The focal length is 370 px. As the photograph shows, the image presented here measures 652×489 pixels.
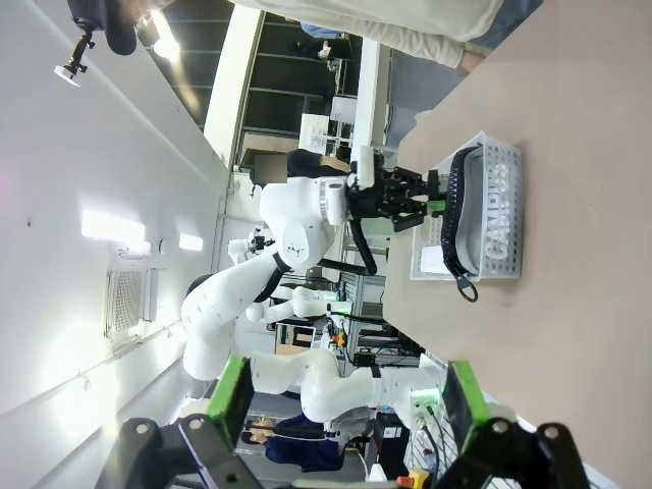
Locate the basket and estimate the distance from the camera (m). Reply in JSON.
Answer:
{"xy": [501, 172], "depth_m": 0.528}

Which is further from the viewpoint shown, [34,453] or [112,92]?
[112,92]

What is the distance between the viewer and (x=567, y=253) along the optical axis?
0.419 metres

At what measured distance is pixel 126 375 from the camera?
3577mm

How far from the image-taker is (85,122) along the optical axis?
9.618ft

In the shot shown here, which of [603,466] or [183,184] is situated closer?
[603,466]

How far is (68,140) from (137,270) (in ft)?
5.975

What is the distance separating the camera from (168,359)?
463.1 centimetres

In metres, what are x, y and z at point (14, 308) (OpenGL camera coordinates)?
(-2.305, -0.392, -2.103)

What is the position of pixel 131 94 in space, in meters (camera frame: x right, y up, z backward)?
(-2.225, 1.911, -3.714)

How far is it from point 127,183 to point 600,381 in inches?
174.63

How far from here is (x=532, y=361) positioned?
49.8 cm

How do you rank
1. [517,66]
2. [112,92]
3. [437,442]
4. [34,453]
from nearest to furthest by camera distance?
[517,66], [437,442], [34,453], [112,92]

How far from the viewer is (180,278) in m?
5.313

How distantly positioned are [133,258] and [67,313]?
1.320m

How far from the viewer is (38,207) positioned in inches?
94.53

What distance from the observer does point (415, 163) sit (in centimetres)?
144.5

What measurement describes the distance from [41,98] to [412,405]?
11.036ft
